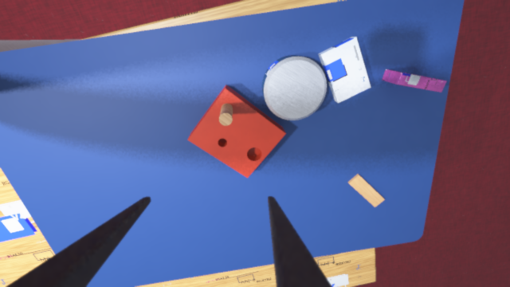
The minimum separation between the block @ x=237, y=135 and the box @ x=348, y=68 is 9 cm.
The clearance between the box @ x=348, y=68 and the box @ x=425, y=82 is 2 cm.
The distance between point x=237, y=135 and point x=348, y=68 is 18 cm.
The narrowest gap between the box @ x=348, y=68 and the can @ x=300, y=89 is 1 cm.
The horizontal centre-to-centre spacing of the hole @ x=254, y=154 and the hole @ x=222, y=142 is 5 cm.
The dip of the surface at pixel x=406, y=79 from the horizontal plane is 0°.
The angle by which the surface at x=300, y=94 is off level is 0°.
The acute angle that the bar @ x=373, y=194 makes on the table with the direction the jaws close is 43°.
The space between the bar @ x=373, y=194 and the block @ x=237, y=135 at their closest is 16 cm.
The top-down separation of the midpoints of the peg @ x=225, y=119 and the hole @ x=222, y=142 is 5 cm.
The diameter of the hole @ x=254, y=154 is 2 cm.
